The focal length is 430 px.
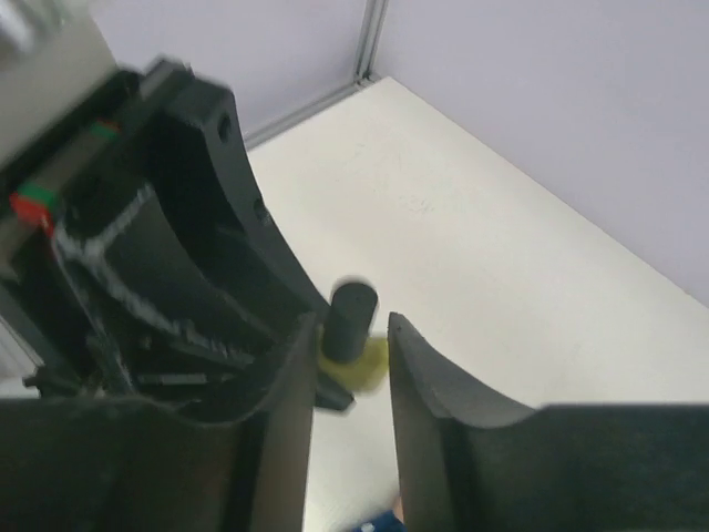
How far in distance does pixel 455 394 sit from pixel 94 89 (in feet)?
0.359

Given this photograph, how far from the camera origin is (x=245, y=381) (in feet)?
0.285

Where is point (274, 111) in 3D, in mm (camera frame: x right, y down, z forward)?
(-150, -293, 790)

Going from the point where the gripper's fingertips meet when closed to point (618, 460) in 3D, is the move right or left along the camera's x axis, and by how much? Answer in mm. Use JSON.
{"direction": "right", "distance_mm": 21}

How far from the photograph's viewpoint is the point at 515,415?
0.215ft

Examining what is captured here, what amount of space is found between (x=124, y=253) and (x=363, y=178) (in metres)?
0.664

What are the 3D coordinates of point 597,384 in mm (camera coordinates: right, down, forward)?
(347, 161, 615)

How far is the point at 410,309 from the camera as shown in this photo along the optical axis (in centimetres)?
62.0

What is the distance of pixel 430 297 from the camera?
637 millimetres

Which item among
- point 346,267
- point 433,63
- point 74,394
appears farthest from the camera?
point 433,63

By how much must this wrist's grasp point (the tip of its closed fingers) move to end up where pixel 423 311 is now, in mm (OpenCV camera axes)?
(99, 41, 472)

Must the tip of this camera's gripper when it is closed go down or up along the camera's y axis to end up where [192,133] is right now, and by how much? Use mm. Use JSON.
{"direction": "up", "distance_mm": 53}

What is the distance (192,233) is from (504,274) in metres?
0.621

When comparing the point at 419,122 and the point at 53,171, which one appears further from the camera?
the point at 419,122

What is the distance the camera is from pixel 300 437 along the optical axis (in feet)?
0.303

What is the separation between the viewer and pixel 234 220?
13.3 cm

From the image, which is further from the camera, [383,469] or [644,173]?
[644,173]

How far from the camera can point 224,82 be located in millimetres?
660

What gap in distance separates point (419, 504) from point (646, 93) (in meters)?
0.741

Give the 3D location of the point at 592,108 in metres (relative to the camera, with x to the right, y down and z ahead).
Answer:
(0.374, -0.258, 0.677)

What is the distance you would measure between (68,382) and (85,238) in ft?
0.270

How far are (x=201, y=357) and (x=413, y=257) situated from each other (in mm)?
555

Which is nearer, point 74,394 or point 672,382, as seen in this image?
point 74,394

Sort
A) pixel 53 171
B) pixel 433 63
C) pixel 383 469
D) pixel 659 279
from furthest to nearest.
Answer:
pixel 433 63 > pixel 659 279 > pixel 383 469 > pixel 53 171

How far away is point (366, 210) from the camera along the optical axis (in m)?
0.700

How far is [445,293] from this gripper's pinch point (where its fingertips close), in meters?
0.516

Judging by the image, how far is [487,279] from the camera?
0.675 meters
